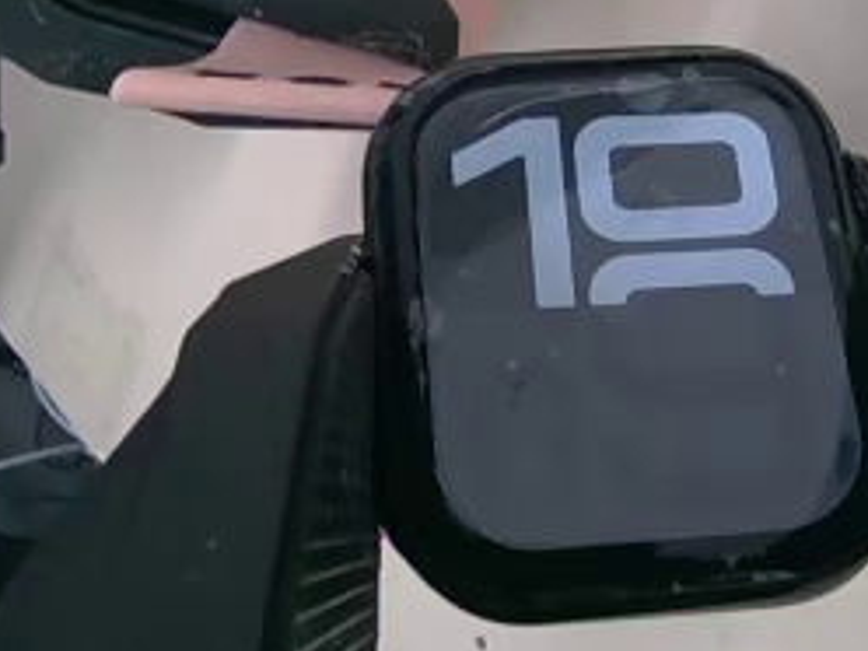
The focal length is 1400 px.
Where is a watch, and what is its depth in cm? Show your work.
Pixel: (635, 327)
Opposite edges: (614, 55), (651, 614)
Size in the image = sqrt((651 - 614)**2 + (614 - 55)**2) = 560 px
Actual size ~ 3.8 cm
Depth = focal length * actual size / size in the image = 1400 * 3.8 / 560 = 9.5 cm
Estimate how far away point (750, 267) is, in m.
0.10
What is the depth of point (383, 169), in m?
0.10
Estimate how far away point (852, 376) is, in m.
0.09
